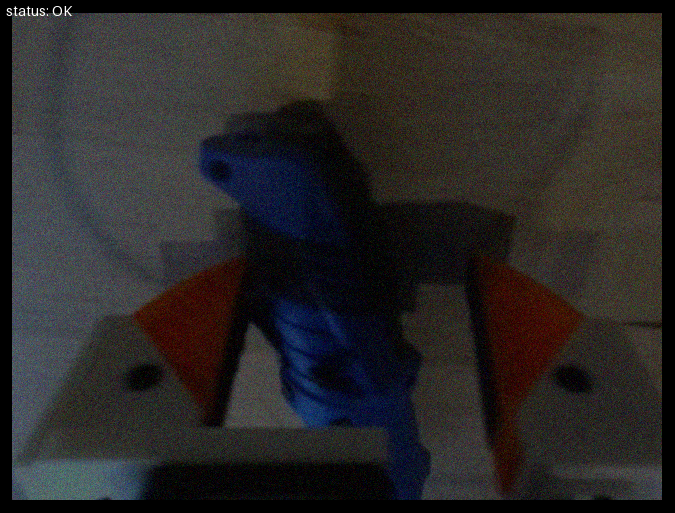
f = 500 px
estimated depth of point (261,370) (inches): 9.1
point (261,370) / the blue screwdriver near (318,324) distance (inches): 2.3
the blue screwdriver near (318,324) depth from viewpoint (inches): 7.3
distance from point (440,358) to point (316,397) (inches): 2.6
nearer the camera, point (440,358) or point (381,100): point (381,100)
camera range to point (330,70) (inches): 6.5
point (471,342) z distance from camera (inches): 8.9
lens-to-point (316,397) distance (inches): 7.8
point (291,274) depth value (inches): 7.1
